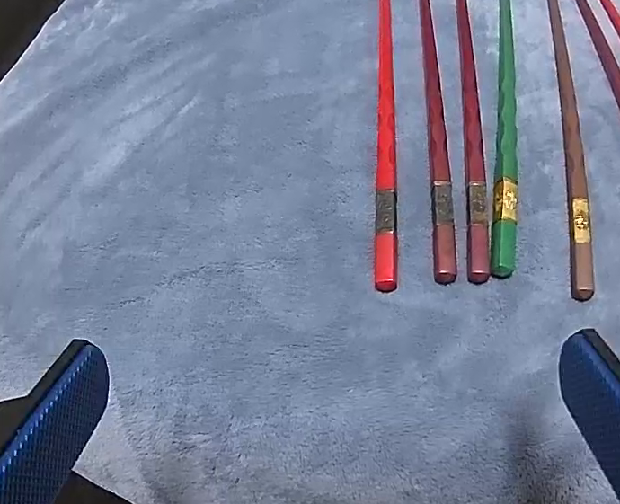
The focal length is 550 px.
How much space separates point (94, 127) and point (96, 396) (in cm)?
18.4

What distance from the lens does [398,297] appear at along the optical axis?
0.606 feet

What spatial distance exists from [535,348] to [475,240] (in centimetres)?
4.4

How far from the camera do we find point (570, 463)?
0.473 ft

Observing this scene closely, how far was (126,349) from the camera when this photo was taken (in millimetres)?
188

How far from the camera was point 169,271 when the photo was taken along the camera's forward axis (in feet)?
0.668

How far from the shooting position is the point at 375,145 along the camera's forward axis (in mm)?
222

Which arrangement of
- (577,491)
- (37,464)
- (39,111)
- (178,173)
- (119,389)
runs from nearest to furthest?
(37,464) < (577,491) < (119,389) < (178,173) < (39,111)

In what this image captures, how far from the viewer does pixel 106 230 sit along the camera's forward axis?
0.219 m

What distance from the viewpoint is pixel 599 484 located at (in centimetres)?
13.8

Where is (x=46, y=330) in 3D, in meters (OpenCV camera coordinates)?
(-0.102, 0.033, 0.197)

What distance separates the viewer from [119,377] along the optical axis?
0.183 metres

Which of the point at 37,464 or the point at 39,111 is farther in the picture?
the point at 39,111

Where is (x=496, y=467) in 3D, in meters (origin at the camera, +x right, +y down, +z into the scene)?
(0.054, 0.065, 0.149)

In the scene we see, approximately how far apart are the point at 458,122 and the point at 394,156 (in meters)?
0.033

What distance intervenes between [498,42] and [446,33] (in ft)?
0.089

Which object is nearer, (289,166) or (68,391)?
(68,391)

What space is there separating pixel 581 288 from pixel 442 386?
5.7 cm

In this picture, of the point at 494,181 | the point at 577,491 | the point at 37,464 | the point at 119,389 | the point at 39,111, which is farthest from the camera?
the point at 39,111

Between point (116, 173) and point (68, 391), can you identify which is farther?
point (116, 173)

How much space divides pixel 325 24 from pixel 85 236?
16.2 cm

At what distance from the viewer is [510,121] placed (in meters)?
0.214

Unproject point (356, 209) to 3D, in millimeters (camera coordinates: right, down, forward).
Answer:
(17, -16, 206)
